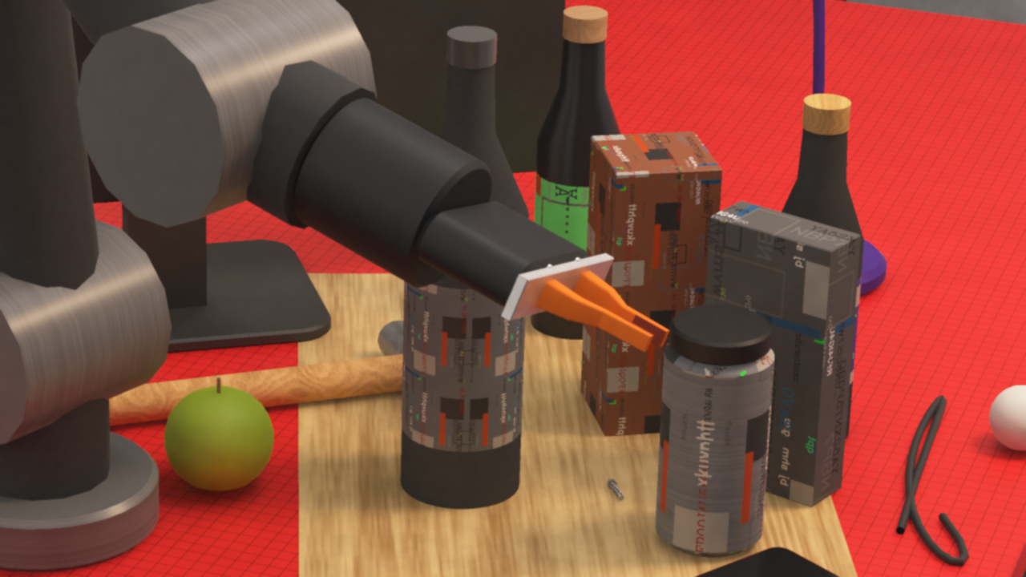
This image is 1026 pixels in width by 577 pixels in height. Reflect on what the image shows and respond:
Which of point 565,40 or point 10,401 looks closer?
point 10,401

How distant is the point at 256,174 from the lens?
5.663ft

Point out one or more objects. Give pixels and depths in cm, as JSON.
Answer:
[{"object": "box", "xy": [651, 264], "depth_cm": 213.7}]

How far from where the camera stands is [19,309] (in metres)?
1.93

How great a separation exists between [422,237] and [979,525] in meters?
0.55

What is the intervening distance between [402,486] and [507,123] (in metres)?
0.37

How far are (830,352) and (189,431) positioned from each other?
40.1 centimetres

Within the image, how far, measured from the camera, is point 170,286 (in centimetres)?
232.0

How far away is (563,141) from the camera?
7.452ft

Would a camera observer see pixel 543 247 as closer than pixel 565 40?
Yes

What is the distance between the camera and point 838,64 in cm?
288.4

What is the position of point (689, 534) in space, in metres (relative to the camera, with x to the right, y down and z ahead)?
(0.108, 0.150, 2.018)

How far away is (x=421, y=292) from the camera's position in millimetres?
2031

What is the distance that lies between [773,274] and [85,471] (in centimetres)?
44.0

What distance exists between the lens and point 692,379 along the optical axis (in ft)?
6.49

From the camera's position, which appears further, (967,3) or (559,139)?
(967,3)

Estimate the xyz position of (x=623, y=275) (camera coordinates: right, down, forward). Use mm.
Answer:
(71, -9, 2136)

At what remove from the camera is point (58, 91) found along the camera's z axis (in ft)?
6.32
